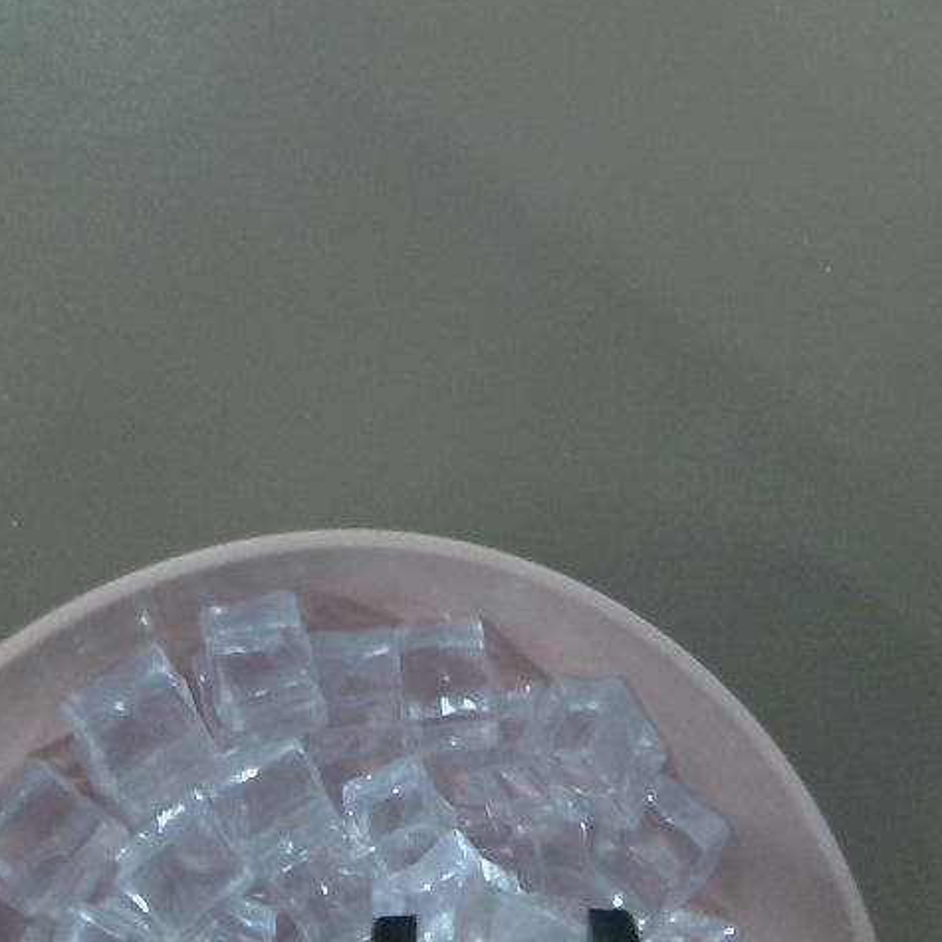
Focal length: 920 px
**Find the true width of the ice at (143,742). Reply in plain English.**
0.025 metres or so.

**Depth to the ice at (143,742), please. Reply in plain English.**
It's 0.194 metres away.

